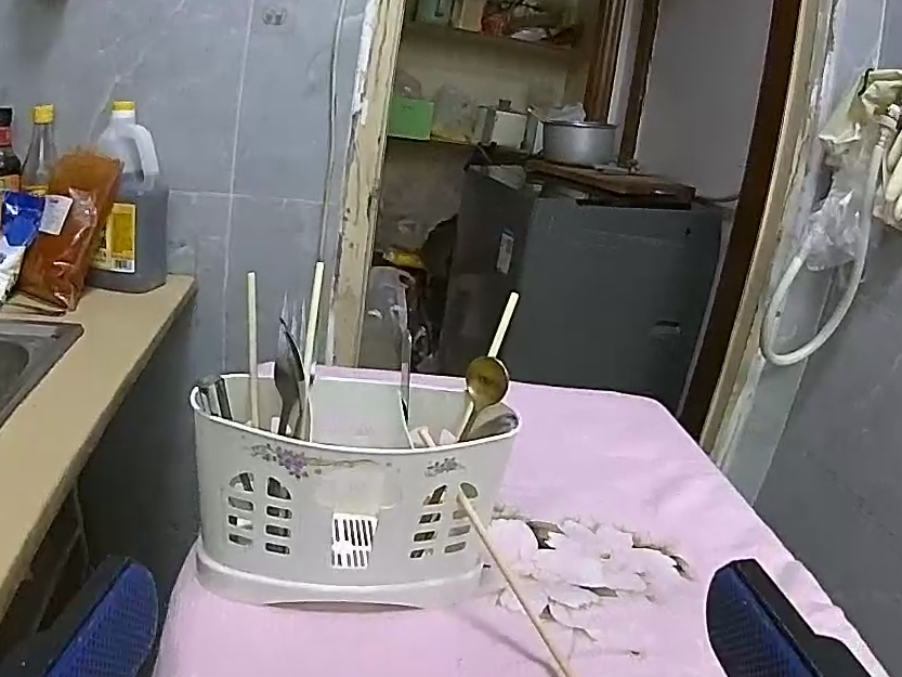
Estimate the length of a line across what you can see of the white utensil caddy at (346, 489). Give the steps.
Physical size ≈ 17.5 cm
Opposite edges: (199, 488), (497, 492)
Size in the image = sqrt((497 - 199)^2 + (492 - 488)^2) = 298 px
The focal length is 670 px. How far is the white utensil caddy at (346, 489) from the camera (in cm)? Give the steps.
Depth = focal length * physical size / size in the image = 670 * 17.5 / 298 = 39.3 cm
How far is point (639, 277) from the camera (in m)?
1.432
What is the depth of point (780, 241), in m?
1.029
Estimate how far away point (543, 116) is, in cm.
207.5
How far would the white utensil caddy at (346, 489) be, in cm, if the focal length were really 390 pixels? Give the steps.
Depth = focal length * physical size / size in the image = 390 * 17.5 / 298 = 22.9 cm
